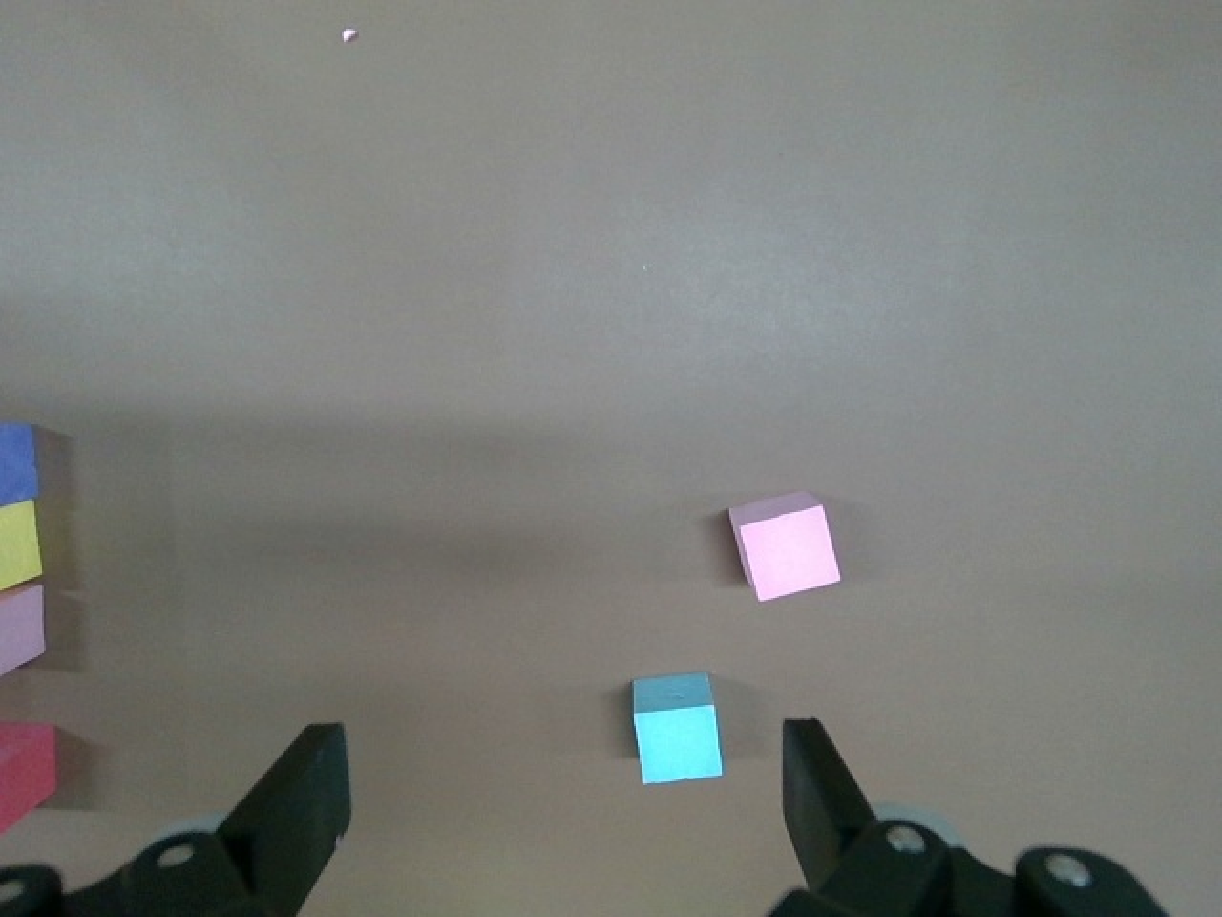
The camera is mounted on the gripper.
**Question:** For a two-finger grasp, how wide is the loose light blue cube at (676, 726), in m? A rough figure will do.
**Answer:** Just about 0.07m.

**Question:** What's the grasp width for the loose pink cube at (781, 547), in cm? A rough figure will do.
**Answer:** Close to 7cm.

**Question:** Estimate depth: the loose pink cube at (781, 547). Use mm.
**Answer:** The camera is 534mm from the loose pink cube at (781, 547).

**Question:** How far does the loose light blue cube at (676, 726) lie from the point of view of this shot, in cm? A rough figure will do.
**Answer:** Somewhere near 56cm.

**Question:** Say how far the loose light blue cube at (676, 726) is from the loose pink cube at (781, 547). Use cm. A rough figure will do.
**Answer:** Close to 16cm.

